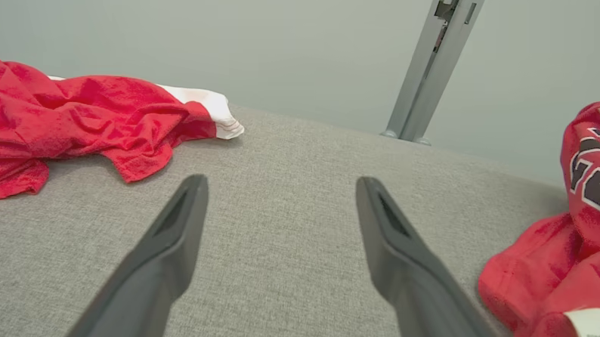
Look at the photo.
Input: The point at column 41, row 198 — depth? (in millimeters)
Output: It's roughly 245 millimeters from the lens.
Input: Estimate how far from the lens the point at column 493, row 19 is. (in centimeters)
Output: The camera is 65.1 centimeters from the point at column 493, row 19.
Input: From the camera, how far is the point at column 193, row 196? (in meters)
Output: Roughly 0.092 meters from the viewpoint.
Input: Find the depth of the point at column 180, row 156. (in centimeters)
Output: It's about 31.5 centimeters away.
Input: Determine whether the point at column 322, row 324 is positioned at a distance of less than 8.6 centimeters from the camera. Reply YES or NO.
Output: NO
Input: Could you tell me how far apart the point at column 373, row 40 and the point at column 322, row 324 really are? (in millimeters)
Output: About 586 millimeters apart.
